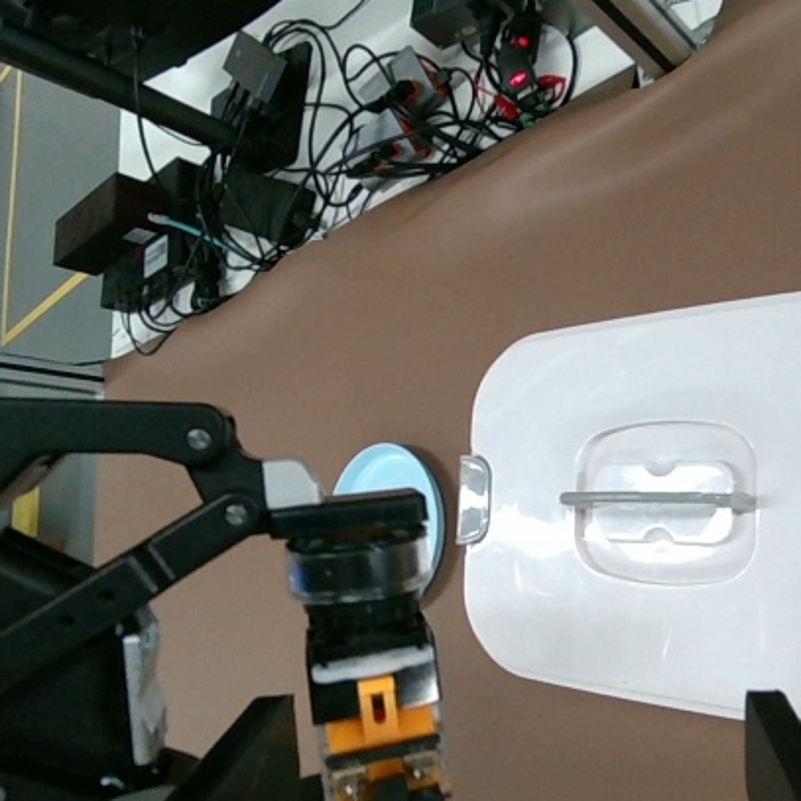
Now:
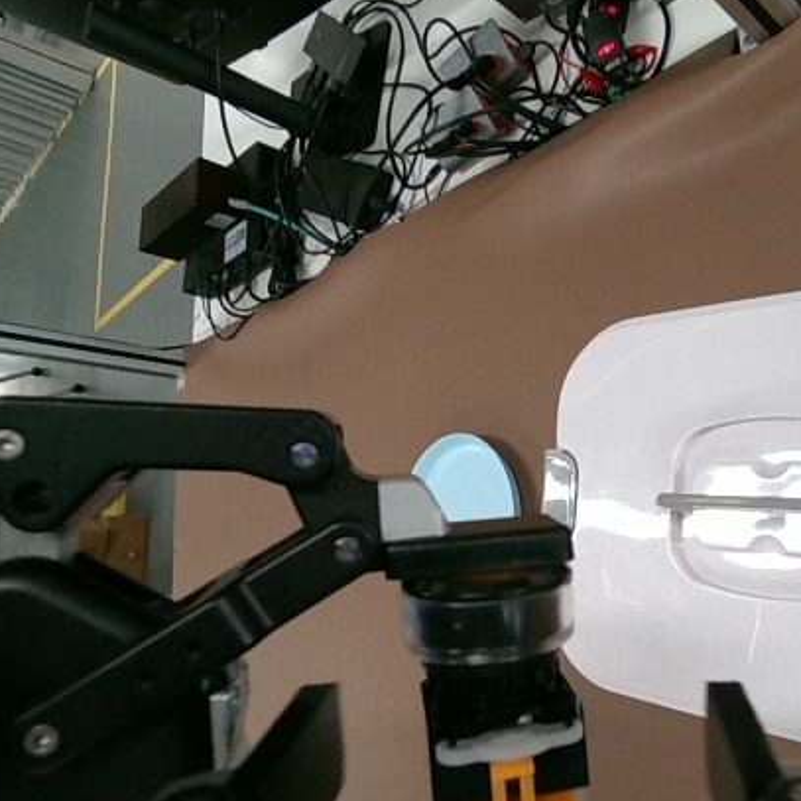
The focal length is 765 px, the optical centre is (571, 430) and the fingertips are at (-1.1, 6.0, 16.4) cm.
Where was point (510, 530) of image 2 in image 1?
[375, 498]
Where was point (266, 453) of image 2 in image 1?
[166, 439]
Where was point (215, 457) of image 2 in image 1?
[123, 443]
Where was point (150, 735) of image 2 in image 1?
[73, 669]
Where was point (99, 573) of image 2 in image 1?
[26, 543]
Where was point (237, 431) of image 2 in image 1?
[142, 422]
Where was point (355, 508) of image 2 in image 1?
[243, 482]
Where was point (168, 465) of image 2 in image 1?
[83, 453]
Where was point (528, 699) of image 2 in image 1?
[391, 632]
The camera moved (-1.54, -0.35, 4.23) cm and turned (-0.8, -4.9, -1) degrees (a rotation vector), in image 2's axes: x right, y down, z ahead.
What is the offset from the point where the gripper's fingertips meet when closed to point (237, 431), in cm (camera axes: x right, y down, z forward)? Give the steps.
In image 1: (142, 422)
Lens distortion: too large to triangulate
Depth ~ 15.9 cm
Right of the camera = (x - centre x) * depth / focal length = (237 - 571) * 15.9 / 765 = -6.9 cm
Down from the camera = (y - centre y) * depth / focal length = (431 - 430) * 15.9 / 765 = 0.0 cm
Offset = (right, down, depth) - fingertips = (-6.9, 0.0, 15.9) - (-1.1, 6.0, 16.4) = (-5.8, -6.0, -0.5) cm
Is that point where the fingertips would close? no
